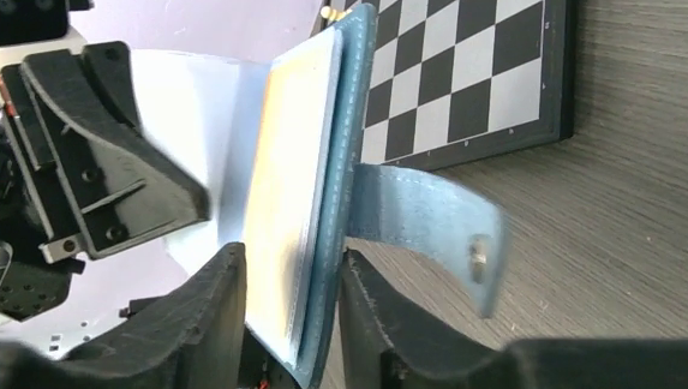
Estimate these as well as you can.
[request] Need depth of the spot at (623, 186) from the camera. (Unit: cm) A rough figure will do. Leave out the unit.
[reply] 26
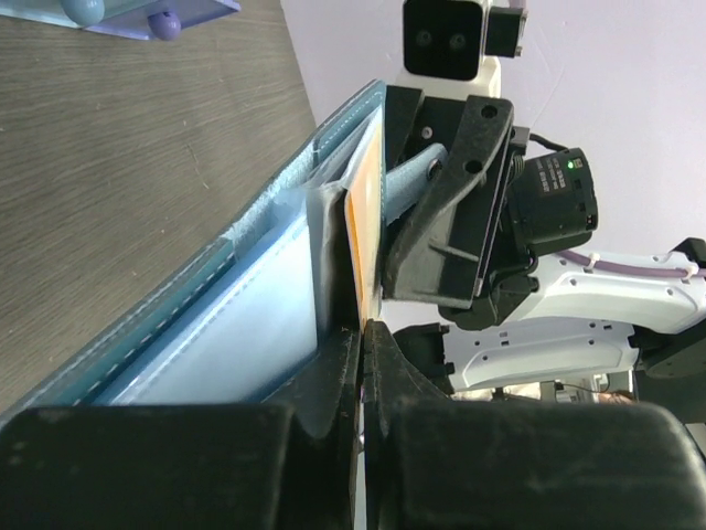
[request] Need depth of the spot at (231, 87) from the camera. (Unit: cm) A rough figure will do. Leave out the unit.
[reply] 47
